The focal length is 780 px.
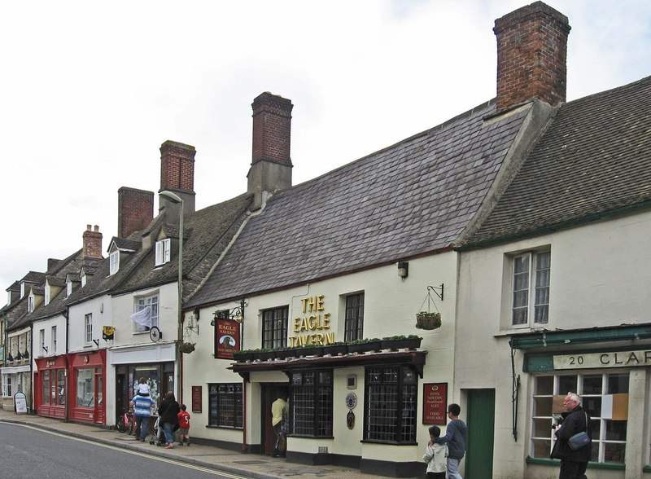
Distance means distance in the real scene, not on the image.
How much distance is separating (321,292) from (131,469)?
239 inches

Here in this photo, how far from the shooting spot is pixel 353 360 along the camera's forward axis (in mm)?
17141

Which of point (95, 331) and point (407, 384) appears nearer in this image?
point (407, 384)

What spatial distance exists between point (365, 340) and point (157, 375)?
12756mm

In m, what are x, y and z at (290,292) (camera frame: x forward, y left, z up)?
(20.55, 0.93, -1.38)

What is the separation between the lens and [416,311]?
640 inches

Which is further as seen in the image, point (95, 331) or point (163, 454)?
point (95, 331)

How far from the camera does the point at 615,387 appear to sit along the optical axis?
12.2 m

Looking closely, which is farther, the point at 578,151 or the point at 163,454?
the point at 163,454

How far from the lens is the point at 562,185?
14992 mm

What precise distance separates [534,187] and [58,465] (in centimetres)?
1132

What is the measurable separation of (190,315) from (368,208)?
8.07m

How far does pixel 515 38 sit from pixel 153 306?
638 inches

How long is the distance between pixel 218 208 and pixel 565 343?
20130mm

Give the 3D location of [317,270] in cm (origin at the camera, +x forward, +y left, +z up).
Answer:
(1978, 20, -77)

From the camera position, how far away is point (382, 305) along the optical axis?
17.3 meters

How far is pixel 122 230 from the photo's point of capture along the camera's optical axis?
37250 mm

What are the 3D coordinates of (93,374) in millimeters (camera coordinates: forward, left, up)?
(32812, 9690, -5637)

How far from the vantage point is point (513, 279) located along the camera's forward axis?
14508mm

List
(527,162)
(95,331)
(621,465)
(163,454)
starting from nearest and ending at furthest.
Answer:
(621,465) < (527,162) < (163,454) < (95,331)

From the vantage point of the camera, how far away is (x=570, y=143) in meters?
16.4

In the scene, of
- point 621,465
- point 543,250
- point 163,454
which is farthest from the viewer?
point 163,454

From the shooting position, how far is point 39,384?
40.8 meters
